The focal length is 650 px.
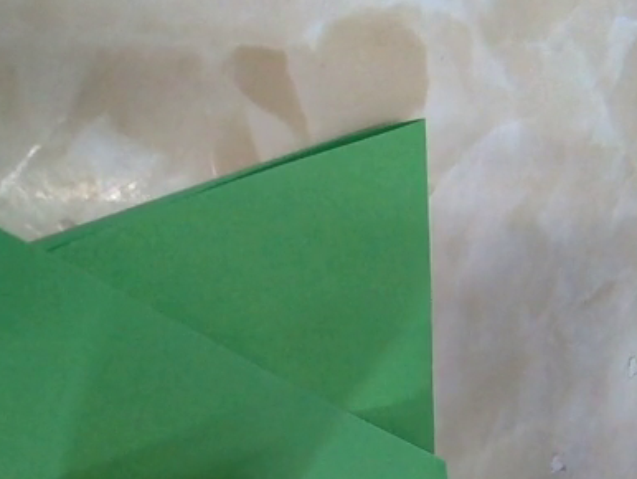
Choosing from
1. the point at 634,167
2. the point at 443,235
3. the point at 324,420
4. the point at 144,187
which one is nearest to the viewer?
the point at 144,187

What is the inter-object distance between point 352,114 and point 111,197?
40 millimetres

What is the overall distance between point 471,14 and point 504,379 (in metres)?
0.08

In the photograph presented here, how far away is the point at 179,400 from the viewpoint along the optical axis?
74mm

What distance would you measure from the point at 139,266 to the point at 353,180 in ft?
0.12

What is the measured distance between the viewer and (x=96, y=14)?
0.07 meters

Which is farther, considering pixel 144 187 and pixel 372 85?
pixel 372 85

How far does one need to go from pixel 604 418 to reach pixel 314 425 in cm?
13.9

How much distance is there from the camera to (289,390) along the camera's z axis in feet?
0.29

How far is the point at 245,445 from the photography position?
3.28 inches

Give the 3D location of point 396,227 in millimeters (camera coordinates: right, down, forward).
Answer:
(12, -2, 101)

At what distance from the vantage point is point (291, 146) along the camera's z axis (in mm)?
88

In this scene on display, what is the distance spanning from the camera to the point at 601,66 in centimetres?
15.5

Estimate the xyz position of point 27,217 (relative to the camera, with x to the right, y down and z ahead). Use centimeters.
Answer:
(-2.9, -0.2, 6.2)

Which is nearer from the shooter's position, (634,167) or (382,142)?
(382,142)

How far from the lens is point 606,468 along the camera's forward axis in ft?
0.69

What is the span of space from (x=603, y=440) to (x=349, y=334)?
14.1 centimetres

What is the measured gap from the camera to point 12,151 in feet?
0.20

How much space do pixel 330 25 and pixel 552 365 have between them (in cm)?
10.9

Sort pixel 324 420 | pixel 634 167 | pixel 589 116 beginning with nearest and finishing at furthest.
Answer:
pixel 324 420
pixel 589 116
pixel 634 167

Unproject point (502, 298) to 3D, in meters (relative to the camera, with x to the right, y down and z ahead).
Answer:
(0.038, 0.012, 0.138)

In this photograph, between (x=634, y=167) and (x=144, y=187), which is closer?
(x=144, y=187)

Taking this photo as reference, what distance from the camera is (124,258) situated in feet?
0.22
